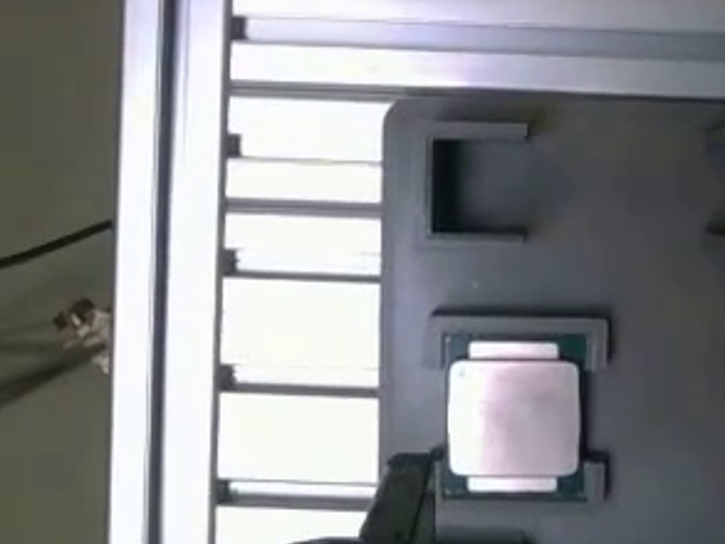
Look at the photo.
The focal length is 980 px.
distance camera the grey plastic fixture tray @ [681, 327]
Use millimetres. 319 millimetres
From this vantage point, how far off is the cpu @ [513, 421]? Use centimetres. 32 centimetres
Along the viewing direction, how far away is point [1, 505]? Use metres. 1.29 metres
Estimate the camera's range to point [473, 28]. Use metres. 0.32 metres
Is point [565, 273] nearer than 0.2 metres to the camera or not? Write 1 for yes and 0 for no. 0
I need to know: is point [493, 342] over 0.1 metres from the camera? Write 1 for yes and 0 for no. 1
